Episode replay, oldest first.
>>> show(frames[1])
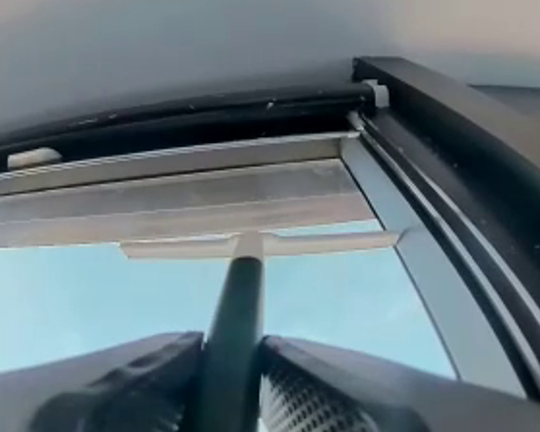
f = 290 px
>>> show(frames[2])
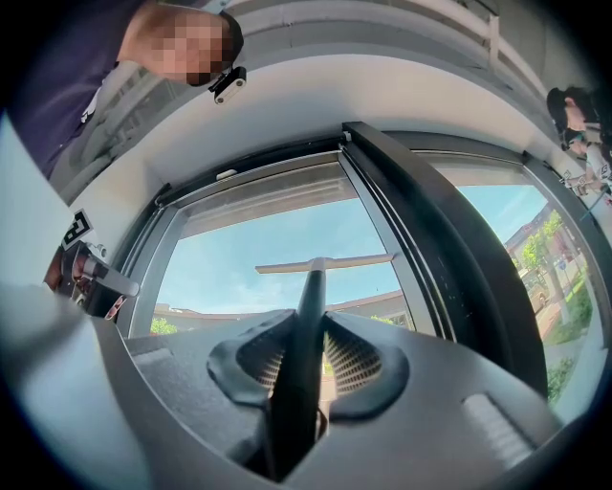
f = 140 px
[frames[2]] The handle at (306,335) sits 3.6 inches from the camera.
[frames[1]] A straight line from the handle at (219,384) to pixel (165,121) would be 9.6 inches long.
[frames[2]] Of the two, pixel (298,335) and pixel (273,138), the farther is pixel (273,138).
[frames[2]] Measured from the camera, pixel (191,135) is 14.1 inches away.
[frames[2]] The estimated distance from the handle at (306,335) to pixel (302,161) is 17.4 inches.
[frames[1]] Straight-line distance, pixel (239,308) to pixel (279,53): 13.4 inches.
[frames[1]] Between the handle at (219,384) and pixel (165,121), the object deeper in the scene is pixel (165,121).
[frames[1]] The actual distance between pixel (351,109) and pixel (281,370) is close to 10.3 inches.
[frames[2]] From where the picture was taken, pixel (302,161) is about 15.8 inches away.
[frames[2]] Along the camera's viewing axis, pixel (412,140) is 15.6 inches out.
